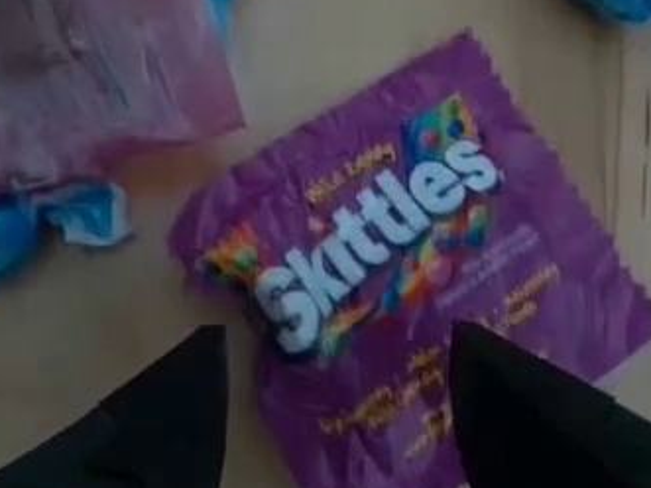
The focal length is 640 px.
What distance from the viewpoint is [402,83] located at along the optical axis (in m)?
0.128

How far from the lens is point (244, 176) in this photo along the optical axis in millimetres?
113

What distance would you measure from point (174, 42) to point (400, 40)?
0.161 ft

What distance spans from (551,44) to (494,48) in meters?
0.013

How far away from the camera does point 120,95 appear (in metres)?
0.102

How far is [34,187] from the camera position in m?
0.100

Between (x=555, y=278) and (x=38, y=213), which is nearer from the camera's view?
(x=38, y=213)

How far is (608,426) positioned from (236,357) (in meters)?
0.065

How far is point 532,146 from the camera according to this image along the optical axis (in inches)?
5.22

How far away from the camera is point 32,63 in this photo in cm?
10.2

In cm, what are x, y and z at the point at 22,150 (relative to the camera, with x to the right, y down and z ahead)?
(-4.9, -1.5, 9.8)

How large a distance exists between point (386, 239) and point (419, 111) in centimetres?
2.7

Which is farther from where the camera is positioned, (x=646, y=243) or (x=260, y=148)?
(x=646, y=243)

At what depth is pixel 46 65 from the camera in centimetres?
10.2

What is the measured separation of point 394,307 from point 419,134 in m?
0.034

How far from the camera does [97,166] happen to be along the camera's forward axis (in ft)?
0.332

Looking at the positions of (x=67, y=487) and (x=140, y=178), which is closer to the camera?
(x=67, y=487)

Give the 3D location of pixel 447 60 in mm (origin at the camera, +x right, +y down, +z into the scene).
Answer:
(24, -37, 131)

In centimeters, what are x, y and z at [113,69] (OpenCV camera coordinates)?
(-3.5, -2.9, 10.3)

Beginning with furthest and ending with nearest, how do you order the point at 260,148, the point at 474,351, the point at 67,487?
the point at 260,148, the point at 474,351, the point at 67,487

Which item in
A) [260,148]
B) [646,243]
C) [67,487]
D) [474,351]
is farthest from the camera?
[646,243]

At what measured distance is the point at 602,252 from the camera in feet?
0.438

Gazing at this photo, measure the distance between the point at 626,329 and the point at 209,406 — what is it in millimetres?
89
